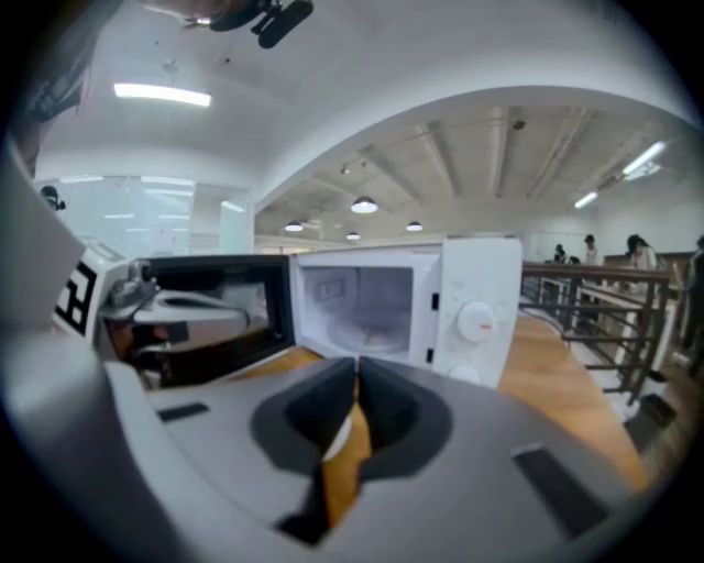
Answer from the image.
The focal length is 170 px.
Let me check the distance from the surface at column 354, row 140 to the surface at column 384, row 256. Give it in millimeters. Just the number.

1561

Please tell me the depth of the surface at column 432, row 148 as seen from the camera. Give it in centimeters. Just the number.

261.4

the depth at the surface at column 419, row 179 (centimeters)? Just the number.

377.8

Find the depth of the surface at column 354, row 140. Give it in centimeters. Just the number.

123.4

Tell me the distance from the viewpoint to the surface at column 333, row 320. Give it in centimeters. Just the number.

48.2

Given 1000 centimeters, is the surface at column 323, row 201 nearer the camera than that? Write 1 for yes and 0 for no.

1

